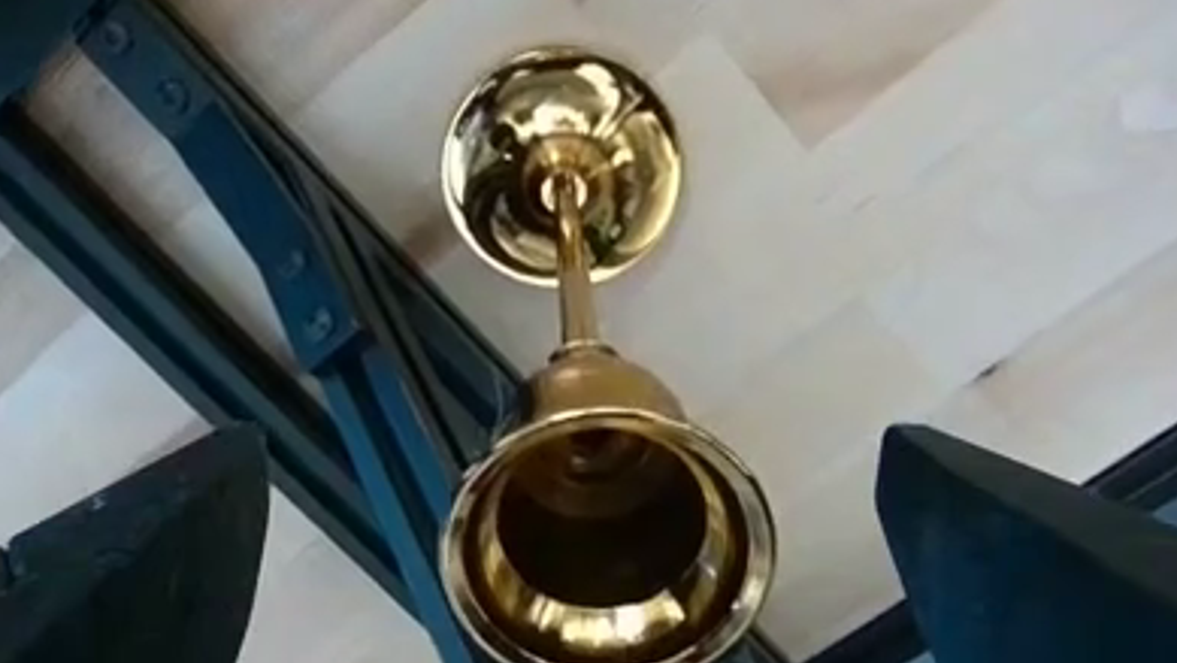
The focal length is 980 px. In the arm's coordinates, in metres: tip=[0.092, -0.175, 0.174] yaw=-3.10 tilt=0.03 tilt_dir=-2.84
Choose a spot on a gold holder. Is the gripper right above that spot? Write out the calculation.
Gold holder: pixel (606, 537)
Where the gripper would land: (572, 473)
Error right in the picture: about 0.004 m
Error up in the picture: about -0.006 m
Picture right, in the arm's axes = (cos(yaw), sin(yaw)) = (cos(-3.10), sin(-3.10)) = (-0.999, -0.042)
Picture up, in the arm's axes = (-sin(yaw), cos(yaw)) = (0.042, -0.999)
Move = error right * picture right + error up * picture up = 0.004 * (-0.999, -0.042) + (-0.006) * (0.042, -0.999) = (-0.004, 0.006) m
New position = tip + move = (0.092, -0.175) + (-0.004, 0.006) = (0.088, -0.169) m
Length of the move = sqrt((-0.004)^2 + 0.006^2) = 0.007 m
Lined up (within 0.02 m)? 0.007 < 0.02, so yes
